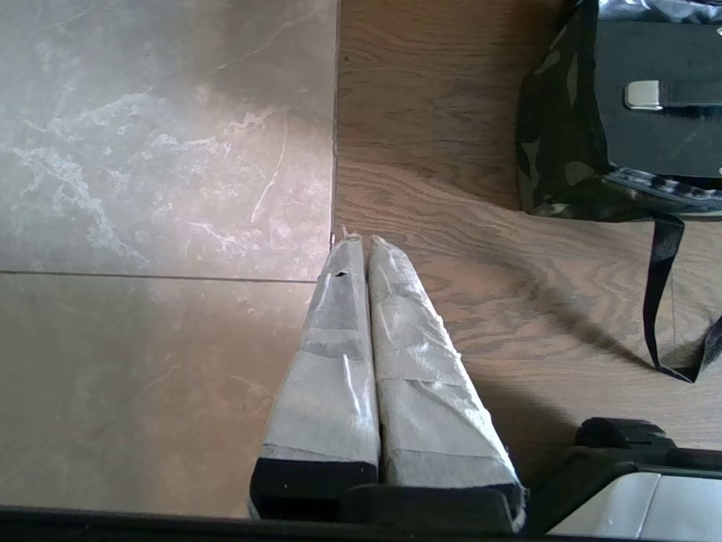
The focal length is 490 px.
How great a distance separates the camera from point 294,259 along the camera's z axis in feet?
2.03

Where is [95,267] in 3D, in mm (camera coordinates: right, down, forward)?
(-338, -4, 595)

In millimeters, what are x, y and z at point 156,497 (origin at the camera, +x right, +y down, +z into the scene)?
(-251, 278, 574)

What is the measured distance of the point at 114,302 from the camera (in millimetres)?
591

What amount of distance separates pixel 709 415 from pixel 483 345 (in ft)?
0.96

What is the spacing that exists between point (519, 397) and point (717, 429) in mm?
249

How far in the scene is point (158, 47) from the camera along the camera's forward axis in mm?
640

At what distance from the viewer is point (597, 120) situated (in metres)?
0.51

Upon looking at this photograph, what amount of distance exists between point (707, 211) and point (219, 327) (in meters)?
0.54

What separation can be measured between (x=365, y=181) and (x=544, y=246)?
24.6 cm

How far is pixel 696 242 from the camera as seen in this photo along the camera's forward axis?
66.9cm

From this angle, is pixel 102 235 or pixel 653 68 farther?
pixel 102 235

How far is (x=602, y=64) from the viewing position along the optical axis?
520mm

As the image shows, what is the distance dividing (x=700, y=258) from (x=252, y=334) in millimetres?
582

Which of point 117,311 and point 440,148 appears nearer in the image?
point 117,311

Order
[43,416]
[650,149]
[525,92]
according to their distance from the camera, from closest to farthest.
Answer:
[650,149] < [43,416] < [525,92]

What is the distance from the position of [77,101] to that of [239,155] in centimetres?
23.0

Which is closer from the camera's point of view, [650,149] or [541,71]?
[650,149]

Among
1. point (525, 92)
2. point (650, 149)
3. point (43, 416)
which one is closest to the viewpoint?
point (650, 149)

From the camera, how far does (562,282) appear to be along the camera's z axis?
64.7cm

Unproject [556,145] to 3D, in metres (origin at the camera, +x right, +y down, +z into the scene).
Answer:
(0.216, -0.139, 0.566)

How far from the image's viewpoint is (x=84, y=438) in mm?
572

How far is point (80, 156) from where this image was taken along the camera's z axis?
61.1cm
